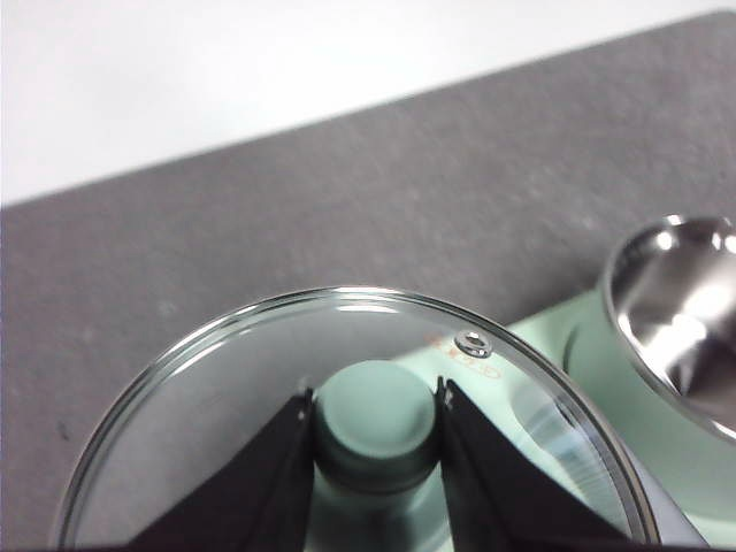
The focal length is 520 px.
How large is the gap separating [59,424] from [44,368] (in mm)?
56

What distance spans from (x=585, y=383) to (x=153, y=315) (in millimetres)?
346

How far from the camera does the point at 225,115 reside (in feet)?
1.898

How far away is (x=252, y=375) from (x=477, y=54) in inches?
24.78

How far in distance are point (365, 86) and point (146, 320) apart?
0.375 m

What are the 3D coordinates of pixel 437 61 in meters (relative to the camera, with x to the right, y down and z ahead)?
(0.076, -0.271, 0.660)

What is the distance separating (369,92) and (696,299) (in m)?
0.448

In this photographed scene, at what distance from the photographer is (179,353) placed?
6.64 inches

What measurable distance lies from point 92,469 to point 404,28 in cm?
58.5

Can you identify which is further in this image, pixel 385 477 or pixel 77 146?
pixel 77 146

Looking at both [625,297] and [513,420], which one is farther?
[625,297]

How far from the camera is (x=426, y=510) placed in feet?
0.400

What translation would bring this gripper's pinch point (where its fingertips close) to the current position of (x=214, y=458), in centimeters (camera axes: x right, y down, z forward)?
(-4.8, 2.3, 2.9)

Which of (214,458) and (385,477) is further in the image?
(214,458)

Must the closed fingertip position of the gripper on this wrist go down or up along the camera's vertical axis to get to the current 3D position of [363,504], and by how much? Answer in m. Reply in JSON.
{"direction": "down", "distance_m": 0.019}

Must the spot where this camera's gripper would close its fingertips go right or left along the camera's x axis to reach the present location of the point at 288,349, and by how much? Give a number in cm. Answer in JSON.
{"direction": "left", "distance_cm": 3.1}

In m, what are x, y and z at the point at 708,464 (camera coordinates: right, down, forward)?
(0.164, 0.093, 0.258)

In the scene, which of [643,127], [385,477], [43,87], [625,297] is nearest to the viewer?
[385,477]

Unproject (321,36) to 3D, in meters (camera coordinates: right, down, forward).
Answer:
(-0.060, -0.259, 0.565)

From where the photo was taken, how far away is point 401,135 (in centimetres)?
62.1

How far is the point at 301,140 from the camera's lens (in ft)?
2.008

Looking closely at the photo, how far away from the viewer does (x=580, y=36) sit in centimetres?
74.2

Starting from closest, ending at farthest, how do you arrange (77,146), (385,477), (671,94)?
1. (385,477)
2. (77,146)
3. (671,94)

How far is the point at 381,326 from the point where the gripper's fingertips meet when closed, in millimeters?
60

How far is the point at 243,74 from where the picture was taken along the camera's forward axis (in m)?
0.554

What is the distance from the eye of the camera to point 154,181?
1.845 ft

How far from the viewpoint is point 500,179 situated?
1.871 ft
